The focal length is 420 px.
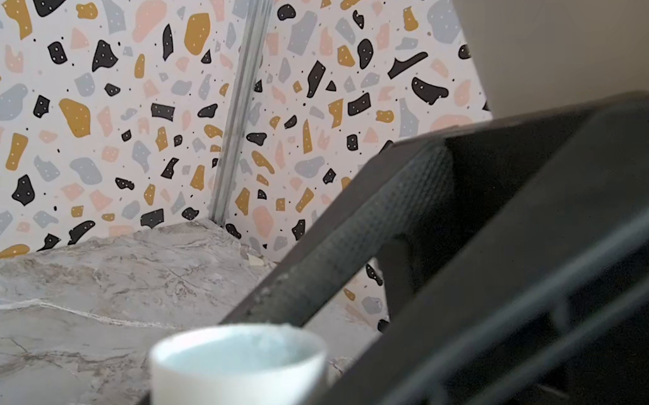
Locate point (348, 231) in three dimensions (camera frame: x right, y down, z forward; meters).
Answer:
(0.004, 0.006, 0.087)

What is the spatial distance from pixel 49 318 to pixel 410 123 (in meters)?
0.598

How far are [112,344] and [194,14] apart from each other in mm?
520

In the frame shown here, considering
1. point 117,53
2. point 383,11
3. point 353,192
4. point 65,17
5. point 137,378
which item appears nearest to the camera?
point 353,192

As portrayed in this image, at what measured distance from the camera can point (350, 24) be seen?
2.528 ft

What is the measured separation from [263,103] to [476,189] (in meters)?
0.801

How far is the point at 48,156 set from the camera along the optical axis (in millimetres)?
580

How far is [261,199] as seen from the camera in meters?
0.891

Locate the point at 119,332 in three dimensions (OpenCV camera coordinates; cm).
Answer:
(-25.8, 15.3, 48.4)

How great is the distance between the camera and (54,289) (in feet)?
1.686

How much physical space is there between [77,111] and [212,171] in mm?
321

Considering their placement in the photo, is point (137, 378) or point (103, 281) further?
point (103, 281)

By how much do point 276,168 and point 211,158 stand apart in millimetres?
138

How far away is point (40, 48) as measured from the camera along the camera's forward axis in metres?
0.531

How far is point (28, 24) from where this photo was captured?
51.3 cm

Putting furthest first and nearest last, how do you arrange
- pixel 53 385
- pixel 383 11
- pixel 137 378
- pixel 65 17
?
pixel 383 11 > pixel 65 17 > pixel 137 378 > pixel 53 385

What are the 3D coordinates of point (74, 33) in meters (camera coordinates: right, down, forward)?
(-0.345, -0.216, 0.564)

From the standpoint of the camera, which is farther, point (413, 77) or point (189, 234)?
point (189, 234)

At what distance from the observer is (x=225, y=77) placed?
0.827m

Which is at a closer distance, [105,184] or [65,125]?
[65,125]

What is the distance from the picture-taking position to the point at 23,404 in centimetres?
35.1

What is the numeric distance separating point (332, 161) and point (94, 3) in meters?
0.444

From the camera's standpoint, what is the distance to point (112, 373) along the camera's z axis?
42.4 cm
